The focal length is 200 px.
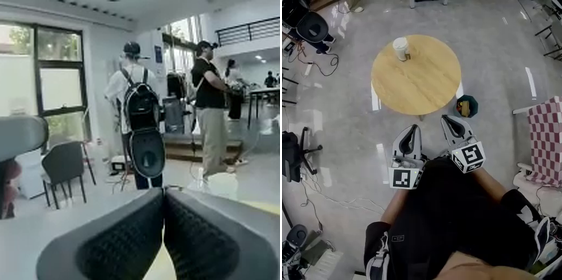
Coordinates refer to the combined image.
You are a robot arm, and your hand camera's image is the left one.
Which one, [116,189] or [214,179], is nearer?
[214,179]

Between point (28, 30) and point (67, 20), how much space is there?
69.3cm

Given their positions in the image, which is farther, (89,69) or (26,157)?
(89,69)

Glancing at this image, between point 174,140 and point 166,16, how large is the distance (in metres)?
2.488

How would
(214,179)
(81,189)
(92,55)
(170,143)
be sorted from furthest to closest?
(170,143), (92,55), (81,189), (214,179)

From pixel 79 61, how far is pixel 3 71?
1.371m

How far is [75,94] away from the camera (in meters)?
3.610

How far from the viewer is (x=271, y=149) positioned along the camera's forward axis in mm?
2951

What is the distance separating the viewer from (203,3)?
278.2 centimetres

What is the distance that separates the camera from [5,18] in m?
2.417

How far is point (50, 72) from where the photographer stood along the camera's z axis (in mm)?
3179

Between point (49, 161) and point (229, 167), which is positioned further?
point (229, 167)

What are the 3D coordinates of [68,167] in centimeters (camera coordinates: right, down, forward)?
(-73.2, 30.4, 206.3)

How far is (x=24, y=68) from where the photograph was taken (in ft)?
9.538

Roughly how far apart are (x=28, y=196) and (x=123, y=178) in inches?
52.51

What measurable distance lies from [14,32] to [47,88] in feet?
3.568

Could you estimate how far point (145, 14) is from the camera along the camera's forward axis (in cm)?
349.2

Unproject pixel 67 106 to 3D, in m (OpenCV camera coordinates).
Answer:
(-1.338, -0.568, 3.531)

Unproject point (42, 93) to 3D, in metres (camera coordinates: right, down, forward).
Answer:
(-1.669, -0.719, 3.165)

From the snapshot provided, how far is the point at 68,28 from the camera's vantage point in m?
3.107

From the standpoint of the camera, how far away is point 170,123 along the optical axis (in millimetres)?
4392

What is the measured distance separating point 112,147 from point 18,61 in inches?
85.34

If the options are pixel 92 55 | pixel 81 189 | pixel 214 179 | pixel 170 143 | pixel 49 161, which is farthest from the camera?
pixel 170 143
